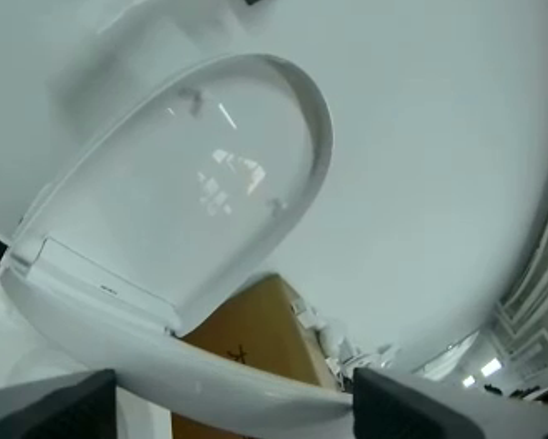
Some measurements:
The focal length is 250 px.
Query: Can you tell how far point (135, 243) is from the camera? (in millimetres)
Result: 398 millimetres from the camera.
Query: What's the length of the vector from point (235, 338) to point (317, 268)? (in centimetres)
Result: It comes to 42.3 centimetres.
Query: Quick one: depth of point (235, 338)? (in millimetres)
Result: It's about 796 millimetres away.
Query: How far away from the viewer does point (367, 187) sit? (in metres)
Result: It's roughly 0.846 metres from the lens.
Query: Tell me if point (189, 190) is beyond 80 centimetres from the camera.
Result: No.
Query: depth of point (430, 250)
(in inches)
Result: Estimated at 47.9 inches.
